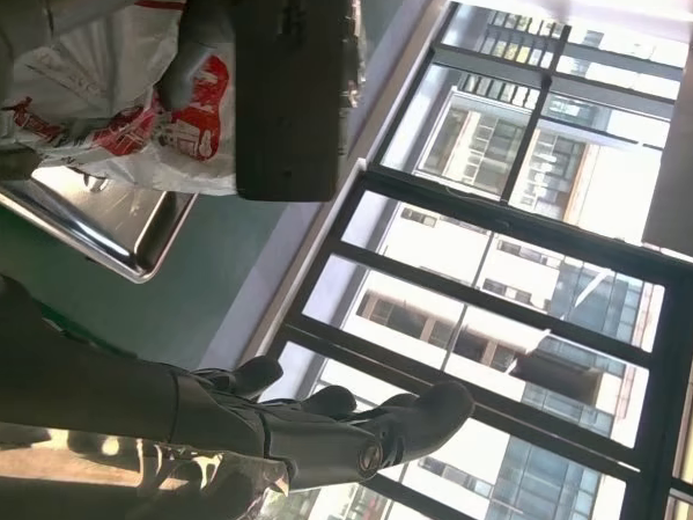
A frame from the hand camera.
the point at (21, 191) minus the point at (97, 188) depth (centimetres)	-4.7
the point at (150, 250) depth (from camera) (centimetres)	36.1
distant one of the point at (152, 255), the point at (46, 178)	point at (152, 255)
